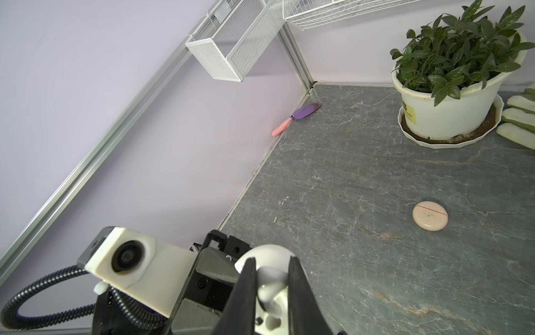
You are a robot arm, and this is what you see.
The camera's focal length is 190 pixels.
Operator: Nudging the pale pink round case at (x=430, y=215) so it sits nearer the image's vertical centre line means moving it which way, left or right?
Robot: left
Operator: One statement says the pale pink round case at (x=430, y=215) is right of the image centre; another says it is left. Which should be accepted, the second or the first?
Robot: the first
